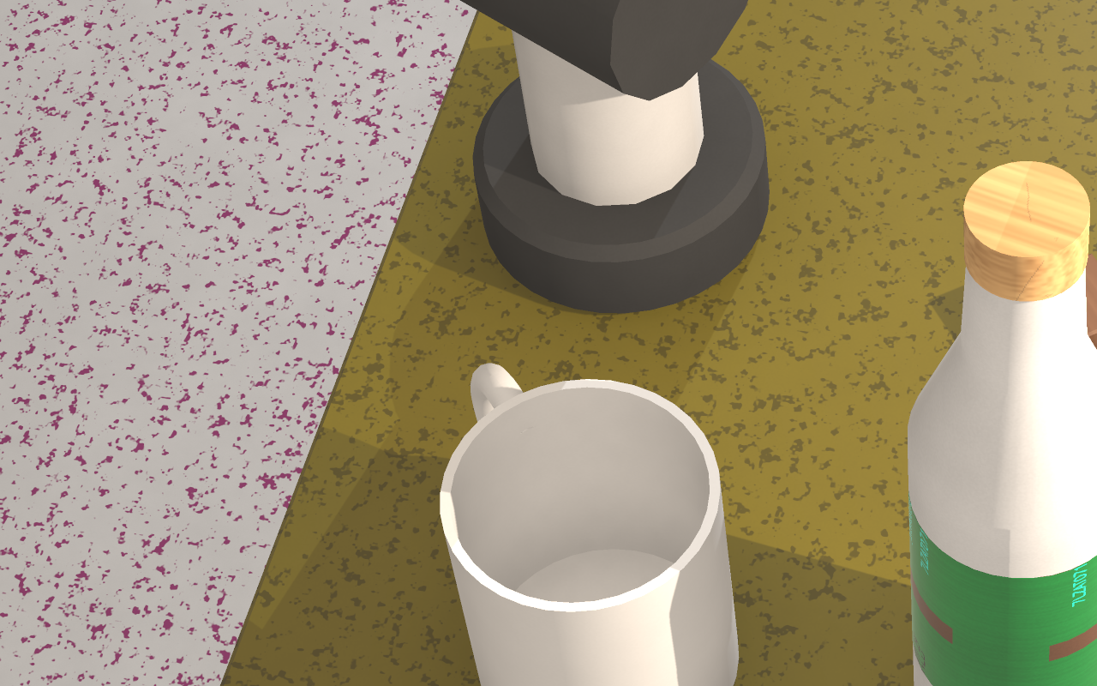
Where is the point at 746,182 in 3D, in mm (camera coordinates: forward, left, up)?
(1011, -65, 53)

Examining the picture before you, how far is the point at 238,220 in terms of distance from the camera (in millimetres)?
2139

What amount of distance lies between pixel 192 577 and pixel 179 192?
0.327 m

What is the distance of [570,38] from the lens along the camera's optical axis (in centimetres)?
92.2

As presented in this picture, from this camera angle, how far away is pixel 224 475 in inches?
79.00

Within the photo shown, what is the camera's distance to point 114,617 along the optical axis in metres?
1.948

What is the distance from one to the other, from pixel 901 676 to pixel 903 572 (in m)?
0.037

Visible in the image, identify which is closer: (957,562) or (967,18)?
(957,562)

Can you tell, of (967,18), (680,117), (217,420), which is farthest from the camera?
(217,420)

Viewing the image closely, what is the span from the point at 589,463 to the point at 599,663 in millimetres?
78

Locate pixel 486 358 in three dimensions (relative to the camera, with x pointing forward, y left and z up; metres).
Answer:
(1.020, 0.021, -0.005)

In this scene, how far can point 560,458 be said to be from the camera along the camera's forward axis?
92.3 cm

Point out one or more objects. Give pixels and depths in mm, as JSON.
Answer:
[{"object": "mug", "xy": [586, 534], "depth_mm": 956}]

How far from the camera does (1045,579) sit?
2.660ft

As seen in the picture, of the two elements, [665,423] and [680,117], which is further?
[680,117]

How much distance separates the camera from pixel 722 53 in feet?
3.582

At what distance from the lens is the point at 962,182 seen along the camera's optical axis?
1.044 m

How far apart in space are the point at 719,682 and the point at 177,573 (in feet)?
3.563
